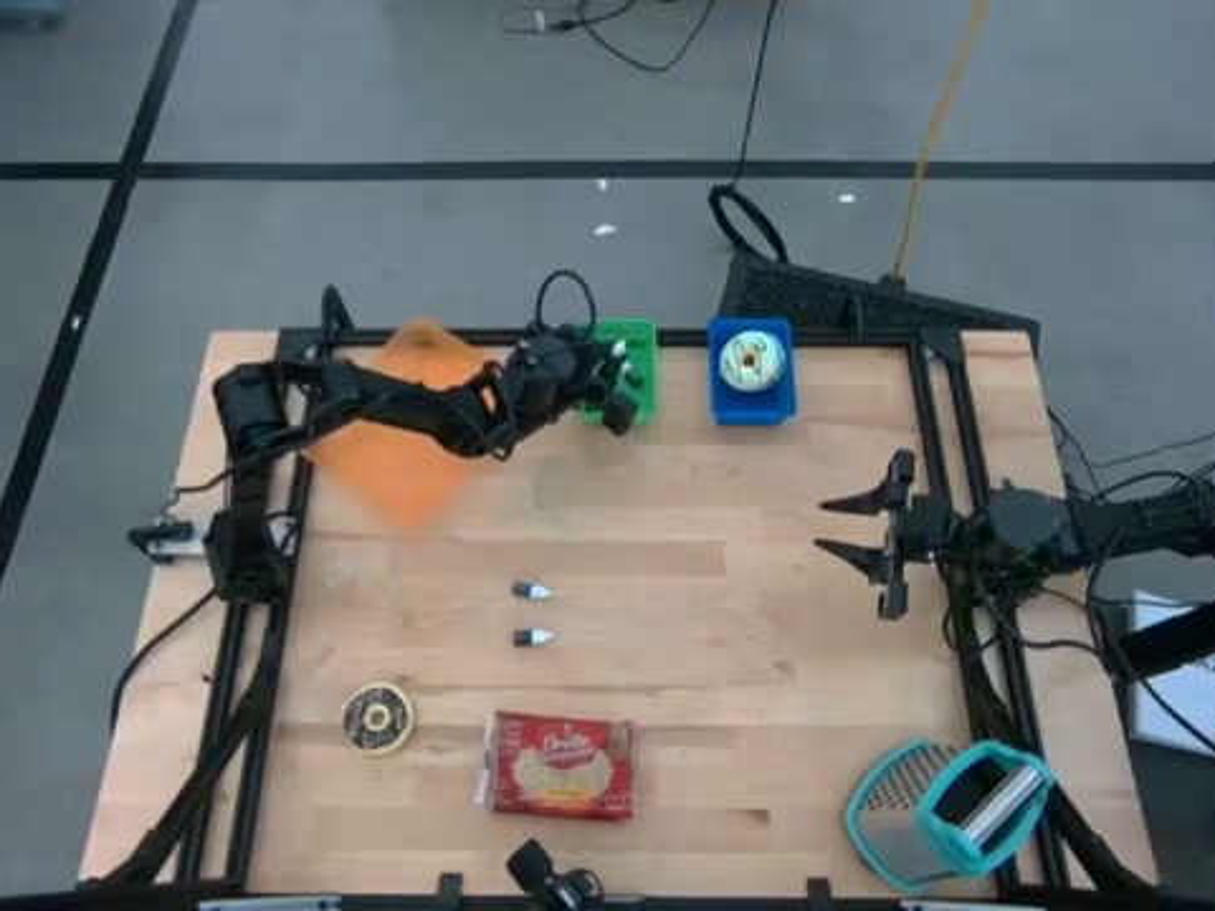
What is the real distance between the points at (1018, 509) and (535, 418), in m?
0.52
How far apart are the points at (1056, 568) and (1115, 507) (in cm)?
11.2
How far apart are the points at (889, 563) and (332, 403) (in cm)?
58.6
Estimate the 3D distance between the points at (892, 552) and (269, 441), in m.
0.63
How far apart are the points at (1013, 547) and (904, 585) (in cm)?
10.9
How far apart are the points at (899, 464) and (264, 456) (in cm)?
64.3
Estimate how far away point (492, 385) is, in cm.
91.7
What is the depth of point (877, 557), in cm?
84.2
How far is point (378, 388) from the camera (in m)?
0.79
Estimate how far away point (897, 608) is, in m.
0.82
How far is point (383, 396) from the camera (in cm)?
78.6
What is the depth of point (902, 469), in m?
0.87
